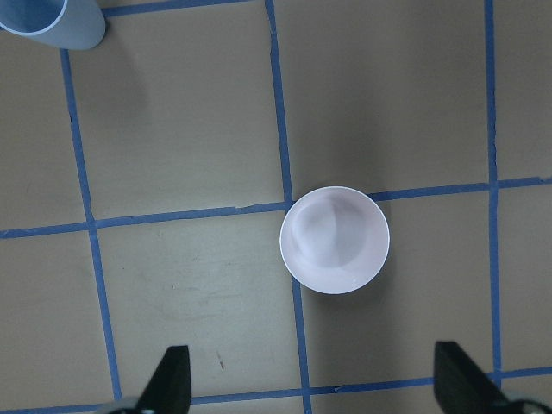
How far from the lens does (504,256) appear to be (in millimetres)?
487

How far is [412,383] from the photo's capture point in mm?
506

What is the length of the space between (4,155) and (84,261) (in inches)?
6.08

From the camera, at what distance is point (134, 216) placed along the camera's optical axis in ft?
1.561

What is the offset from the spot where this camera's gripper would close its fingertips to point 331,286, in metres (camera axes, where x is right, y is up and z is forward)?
(0.048, -0.034, 0.298)

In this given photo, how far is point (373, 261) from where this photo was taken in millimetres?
460

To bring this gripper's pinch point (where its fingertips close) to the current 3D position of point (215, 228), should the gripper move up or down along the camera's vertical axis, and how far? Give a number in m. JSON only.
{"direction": "up", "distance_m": 0.032}

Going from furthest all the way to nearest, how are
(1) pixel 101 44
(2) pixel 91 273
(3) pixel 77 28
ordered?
(2) pixel 91 273, (1) pixel 101 44, (3) pixel 77 28

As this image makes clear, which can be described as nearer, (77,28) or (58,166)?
(77,28)

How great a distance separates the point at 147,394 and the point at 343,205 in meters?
0.372

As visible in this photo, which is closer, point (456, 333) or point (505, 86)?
point (505, 86)

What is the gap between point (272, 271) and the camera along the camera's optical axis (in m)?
0.486

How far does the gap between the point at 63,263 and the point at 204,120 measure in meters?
0.244

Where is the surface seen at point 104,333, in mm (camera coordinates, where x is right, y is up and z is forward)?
(-216, -157, 493)

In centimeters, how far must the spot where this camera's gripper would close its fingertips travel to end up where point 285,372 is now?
37.3

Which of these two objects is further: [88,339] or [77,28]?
[88,339]

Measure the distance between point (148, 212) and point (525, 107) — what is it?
1.510 ft

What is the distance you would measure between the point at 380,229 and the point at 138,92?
320mm

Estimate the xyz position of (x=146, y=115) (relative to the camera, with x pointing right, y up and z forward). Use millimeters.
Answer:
(-155, 106, 462)

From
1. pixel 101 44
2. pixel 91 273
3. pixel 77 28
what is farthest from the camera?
pixel 91 273

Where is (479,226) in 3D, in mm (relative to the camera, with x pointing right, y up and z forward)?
(241, -24, 482)

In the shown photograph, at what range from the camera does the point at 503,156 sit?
0.472 metres

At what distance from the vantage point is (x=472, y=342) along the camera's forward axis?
50.0cm

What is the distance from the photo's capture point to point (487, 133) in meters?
0.468

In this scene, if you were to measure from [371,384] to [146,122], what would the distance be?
42.4 cm

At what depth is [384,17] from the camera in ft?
1.481

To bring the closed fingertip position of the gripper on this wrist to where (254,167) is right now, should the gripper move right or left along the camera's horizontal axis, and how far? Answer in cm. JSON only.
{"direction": "left", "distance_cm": 4.1}
